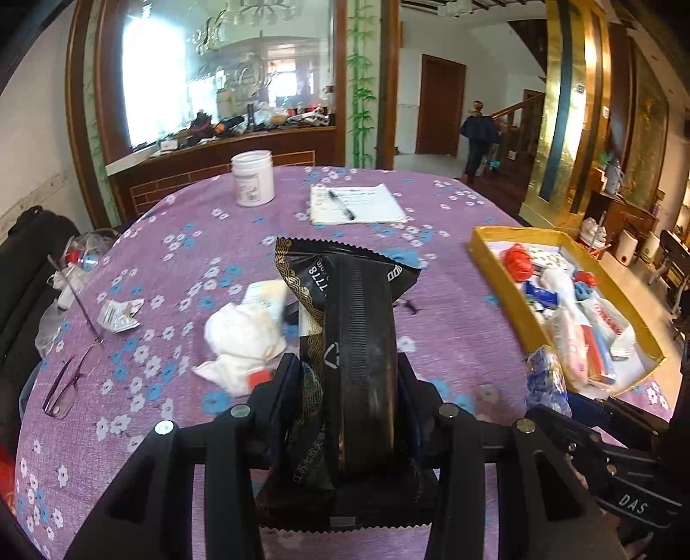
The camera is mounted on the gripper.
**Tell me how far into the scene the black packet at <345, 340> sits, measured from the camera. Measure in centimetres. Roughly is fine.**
Its depth is about 9 centimetres.

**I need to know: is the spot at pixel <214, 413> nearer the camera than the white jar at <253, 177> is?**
yes

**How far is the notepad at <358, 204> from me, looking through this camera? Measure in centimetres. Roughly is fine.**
51 centimetres or so.

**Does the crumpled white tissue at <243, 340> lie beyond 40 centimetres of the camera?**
no

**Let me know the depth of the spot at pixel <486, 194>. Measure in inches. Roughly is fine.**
About 100 inches from the camera.

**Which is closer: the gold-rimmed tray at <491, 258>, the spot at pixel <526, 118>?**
The gold-rimmed tray at <491, 258> is in front.

